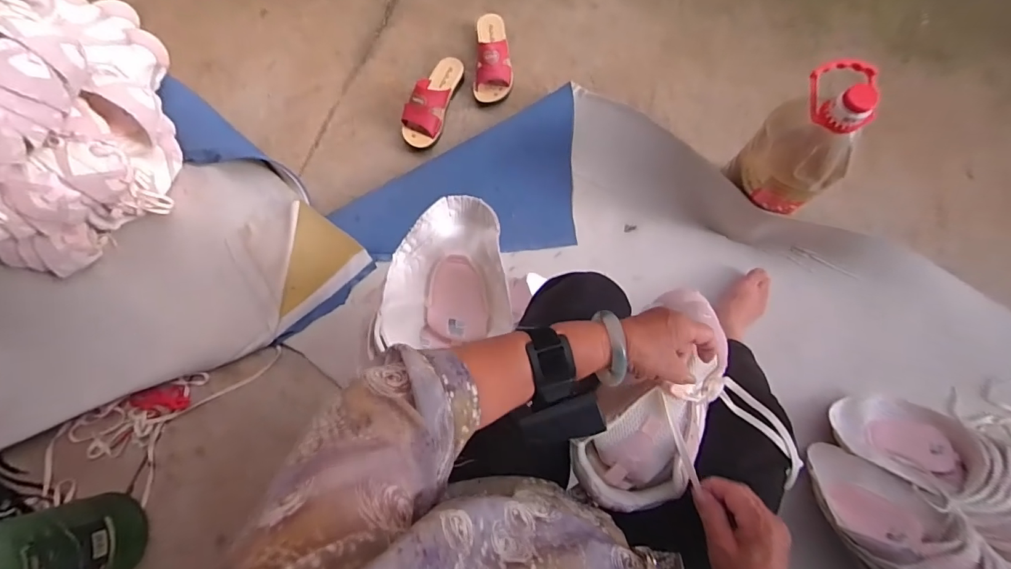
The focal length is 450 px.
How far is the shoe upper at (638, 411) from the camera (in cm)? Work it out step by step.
Edge pixels: (705, 297), (600, 506)
Physical size parallel to the image plane ~ 26.1 cm
Apparent size = sqrt((705 - 600)**2 + (506 - 297)**2) = 234 px
Depth = focal length * physical size / apparent size = 450 * 26.1 / 234 = 50.2 cm
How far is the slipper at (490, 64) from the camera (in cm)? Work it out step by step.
Edge pixels: (496, 13), (491, 103)
Physical size parallel to the image plane ~ 20.8 cm
Apparent size = sqrt((496 - 491)**2 + (103 - 13)**2) = 90 px
Depth = focal length * physical size / apparent size = 450 * 20.8 / 90 = 104.0 cm
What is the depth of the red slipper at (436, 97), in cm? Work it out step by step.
Edge pixels: (449, 57), (413, 148)
Physical size parallel to the image plane ~ 22.0 cm
Apparent size = sqrt((449 - 413)**2 + (148 - 57)**2) = 98 px
Depth = focal length * physical size / apparent size = 450 * 22.0 / 98 = 101.0 cm
